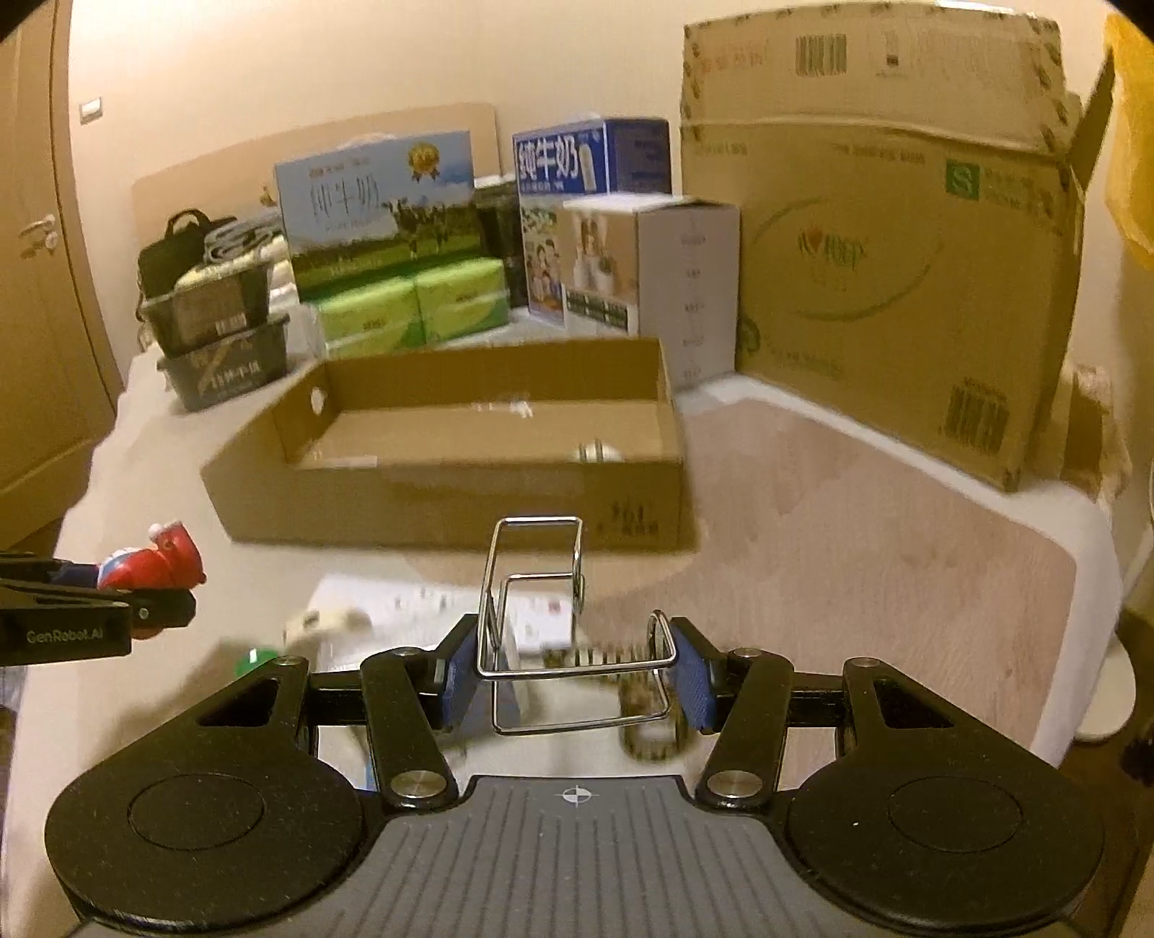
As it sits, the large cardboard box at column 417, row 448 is 6.4 cm tall.
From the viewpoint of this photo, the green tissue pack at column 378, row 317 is 61.1 cm away.
